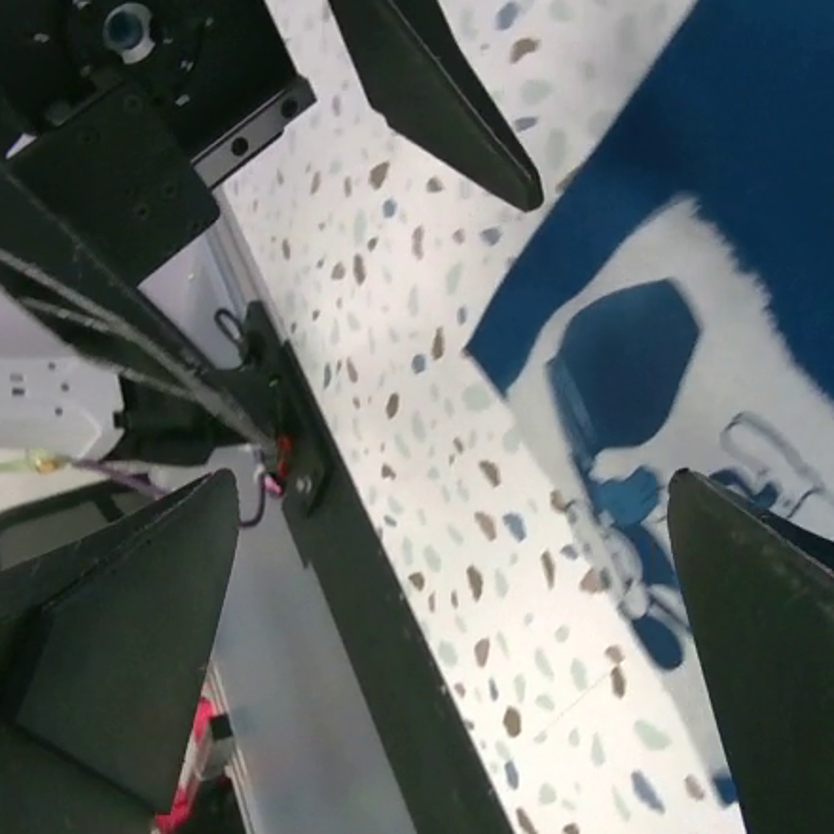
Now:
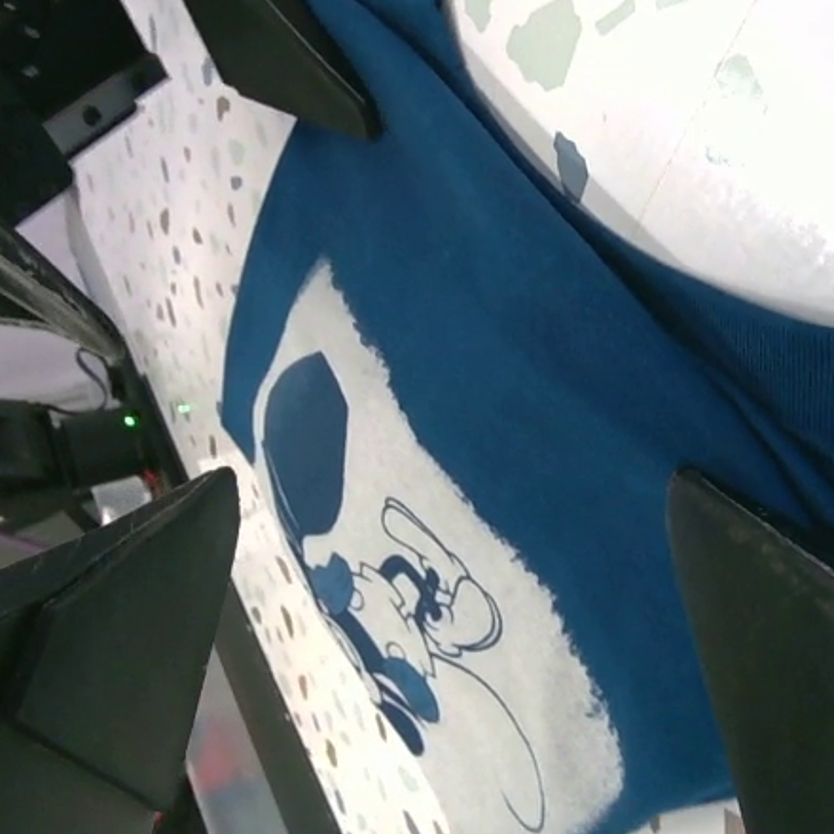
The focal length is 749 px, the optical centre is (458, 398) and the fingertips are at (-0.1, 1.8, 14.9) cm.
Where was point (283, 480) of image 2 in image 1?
[586, 395]
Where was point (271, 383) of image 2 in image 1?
[582, 306]
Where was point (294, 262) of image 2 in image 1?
[641, 195]
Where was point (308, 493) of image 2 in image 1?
[618, 409]
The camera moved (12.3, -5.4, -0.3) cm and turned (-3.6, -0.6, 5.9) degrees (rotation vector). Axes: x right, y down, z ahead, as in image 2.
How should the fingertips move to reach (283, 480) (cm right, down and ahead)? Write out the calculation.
Match in image 1: (586, 395)
Lens distortion: small
Corrected for the turn = (586, 395) rotated by (3.6, 0.6, -5.9) degrees = (591, 334)
Disparity in x = 591 - 283 = 308 px
Pixels from centre = 591 - 458 = 133 px
Depth = (focal length * move right - pixels from centre * move ahead) / disparity = (749 * 12.3 - 133 * (-0.3)) / 308 = (9212.7 - (-39.9)) / 308 = 9252.6 / 308 = 30.0 cm
Right of the camera = (x - centre x) * depth / focal length = (283 - 458) * 30.0 / 749 = -7.0 cm
Down from the camera = (y - centre y) * depth / focal length = (480 - 398) * 30.0 / 749 = 3.3 cm
Offset = (right, down, depth) - fingertips = (-7.0, 3.3, 30.0) - (-0.1, 1.8, 14.9) = (-6.9, 1.5, 15.1) cm
Between the fingers? no
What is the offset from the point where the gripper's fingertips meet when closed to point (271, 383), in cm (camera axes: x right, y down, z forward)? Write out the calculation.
Match in image 1: (582, 306)
Lens distortion: small
Corrected for the turn = (582, 306) rotated by (3.6, 0.6, -5.9) degrees = (579, 245)
Disparity in x = 579 - 271 = 308 px
Pixels from centre = 579 - 458 = 121 px
Depth = (focal length * move right - pixels from centre * move ahead) / disparity = (749 * 12.3 - 121 * (-0.3)) / 308 = (9212.7 - (-36.3)) / 308 = 9249 / 308 = 30.0 cm
Right of the camera = (x - centre x) * depth / focal length = (271 - 458) * 30.0 / 749 = -7.5 cm
Down from the camera = (y - centre y) * depth / focal length = (383 - 398) * 30.0 / 749 = -0.6 cm
Offset = (right, down, depth) - fingertips = (-7.5, -0.6, 30.0) - (-0.1, 1.8, 14.9) = (-7.4, -2.4, 15.1) cm
Between the fingers? no
